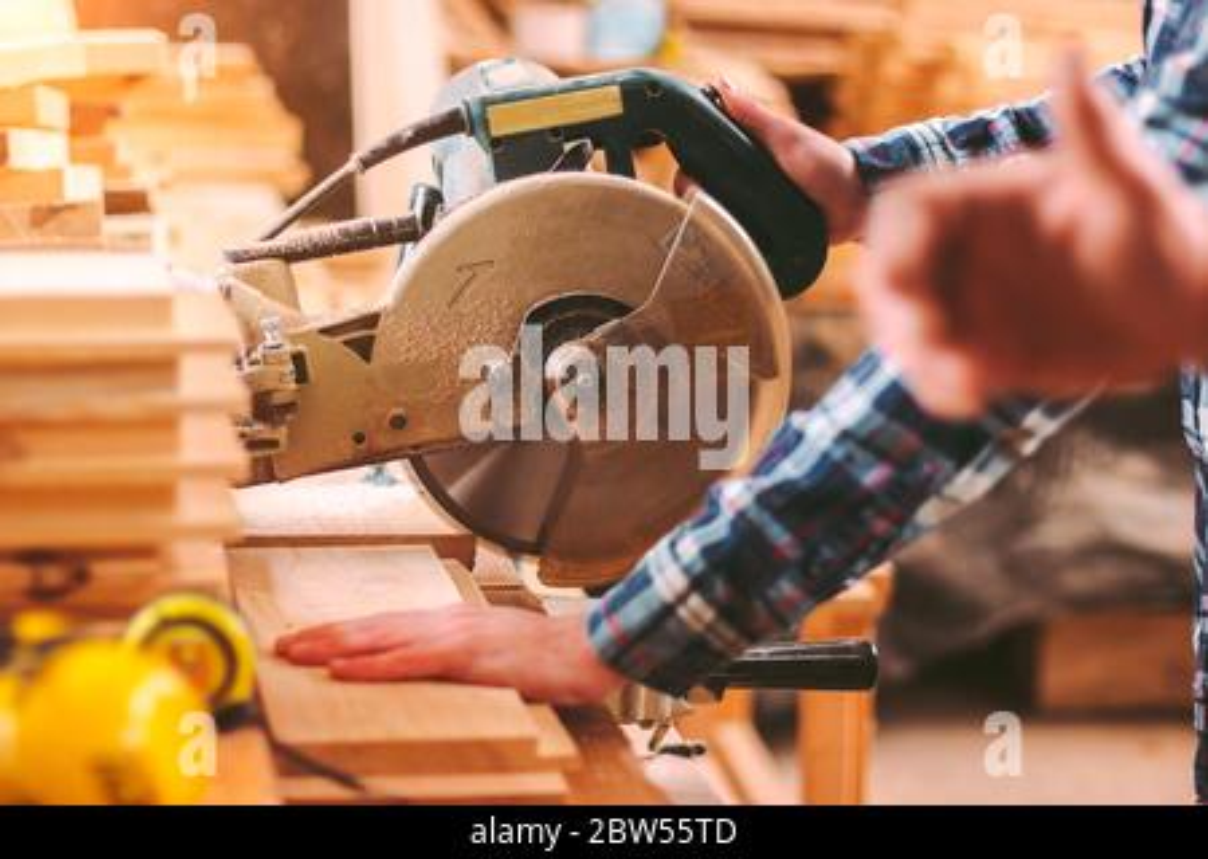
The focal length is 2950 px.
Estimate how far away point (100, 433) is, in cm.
169.0
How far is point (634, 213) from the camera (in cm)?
209.1
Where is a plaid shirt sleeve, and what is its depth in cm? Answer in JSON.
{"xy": [825, 471], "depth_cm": 178.0}
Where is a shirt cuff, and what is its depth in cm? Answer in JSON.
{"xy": [659, 632], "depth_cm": 181.5}
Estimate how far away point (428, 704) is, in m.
1.773
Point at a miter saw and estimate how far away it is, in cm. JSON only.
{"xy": [559, 283], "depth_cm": 208.3}
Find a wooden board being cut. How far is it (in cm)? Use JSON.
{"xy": [374, 707], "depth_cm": 176.5}
